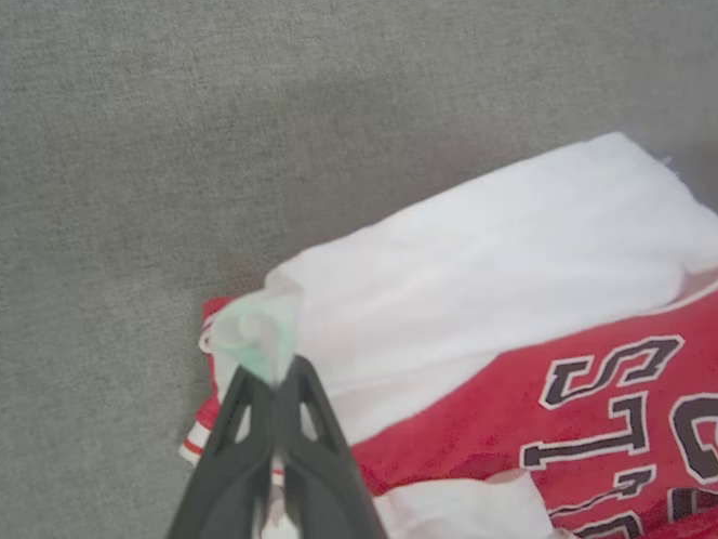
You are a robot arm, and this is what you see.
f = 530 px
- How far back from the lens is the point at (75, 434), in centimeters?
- 20.0 cm
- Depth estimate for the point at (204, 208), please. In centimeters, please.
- 21.2 cm
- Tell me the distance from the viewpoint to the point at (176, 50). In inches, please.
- 8.2 in
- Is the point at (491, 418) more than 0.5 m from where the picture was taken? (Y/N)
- N
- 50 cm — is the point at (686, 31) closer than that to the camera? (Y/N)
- Y
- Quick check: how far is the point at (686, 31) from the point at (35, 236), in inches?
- 12.6 in
